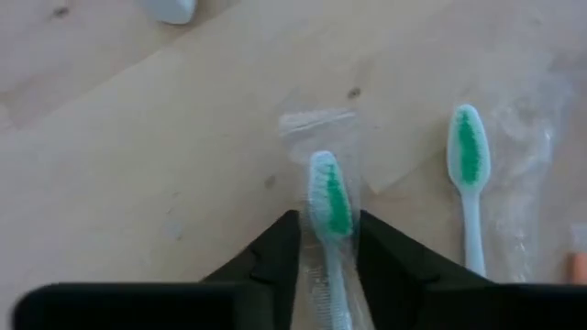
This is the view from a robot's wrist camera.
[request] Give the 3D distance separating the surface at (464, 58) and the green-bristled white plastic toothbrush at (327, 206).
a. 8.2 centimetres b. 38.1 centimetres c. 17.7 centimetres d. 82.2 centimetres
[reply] a
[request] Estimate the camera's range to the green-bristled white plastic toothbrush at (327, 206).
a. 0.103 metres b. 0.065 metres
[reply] a
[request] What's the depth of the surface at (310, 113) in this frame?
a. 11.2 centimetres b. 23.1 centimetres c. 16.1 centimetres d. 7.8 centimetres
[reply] a
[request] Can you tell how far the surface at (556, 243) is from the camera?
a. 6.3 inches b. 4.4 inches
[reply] b
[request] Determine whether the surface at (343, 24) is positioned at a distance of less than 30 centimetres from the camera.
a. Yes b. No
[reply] a
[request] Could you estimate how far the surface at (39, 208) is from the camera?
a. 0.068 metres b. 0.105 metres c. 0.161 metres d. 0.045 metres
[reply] b
